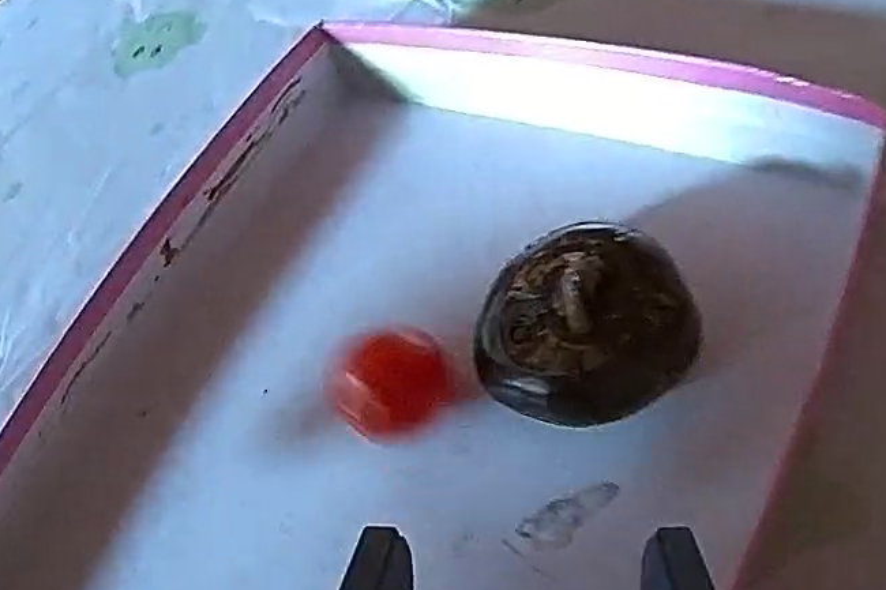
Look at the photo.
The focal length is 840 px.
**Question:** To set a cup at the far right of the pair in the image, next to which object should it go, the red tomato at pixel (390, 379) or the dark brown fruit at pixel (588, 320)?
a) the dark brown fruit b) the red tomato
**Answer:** a

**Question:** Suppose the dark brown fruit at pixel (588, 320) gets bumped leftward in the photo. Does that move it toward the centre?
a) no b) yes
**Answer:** b

